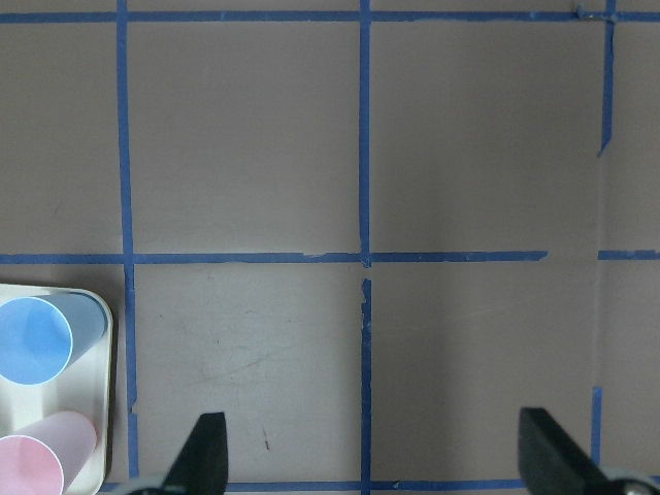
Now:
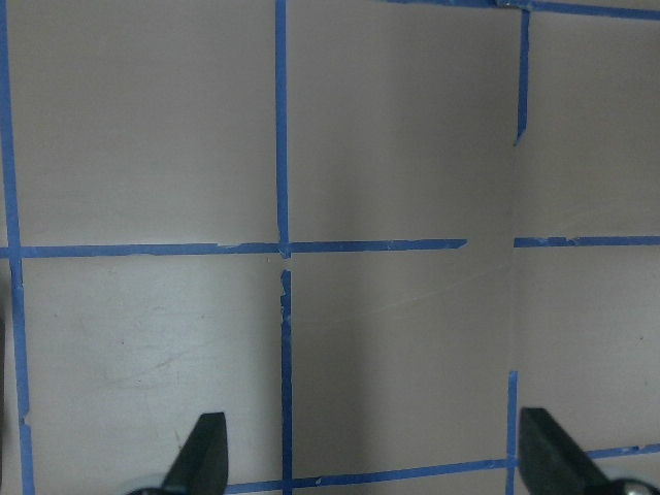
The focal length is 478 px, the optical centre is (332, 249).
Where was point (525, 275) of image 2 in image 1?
[610, 289]
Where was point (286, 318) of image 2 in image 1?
[366, 324]
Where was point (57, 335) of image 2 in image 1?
[162, 334]
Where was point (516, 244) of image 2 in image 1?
[599, 257]
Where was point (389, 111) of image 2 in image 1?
[468, 126]
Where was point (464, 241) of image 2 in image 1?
[545, 253]
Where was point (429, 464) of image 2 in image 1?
[507, 476]
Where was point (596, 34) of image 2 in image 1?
out of view
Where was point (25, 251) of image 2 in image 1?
[137, 257]
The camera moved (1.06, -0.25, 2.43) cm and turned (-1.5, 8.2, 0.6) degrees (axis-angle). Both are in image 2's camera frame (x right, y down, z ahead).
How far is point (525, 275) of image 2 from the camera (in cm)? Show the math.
Same point in image 1: (610, 289)
Lens distortion: small
Corrected for the turn = (610, 289) rotated by (1.5, -8.2, -0.6) degrees = (525, 272)
Parallax in y = 272 − 275 = -3 px, too small to triangulate
Depth ≈ 50.3 cm
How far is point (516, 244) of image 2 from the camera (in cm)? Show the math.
Same point in image 1: (599, 257)
Lens distortion: small
Corrected for the turn = (599, 257) rotated by (1.5, -8.2, -0.6) degrees = (515, 242)
Parallax in y = 242 − 244 = -2 px, too small to triangulate
Depth ≈ 49.8 cm
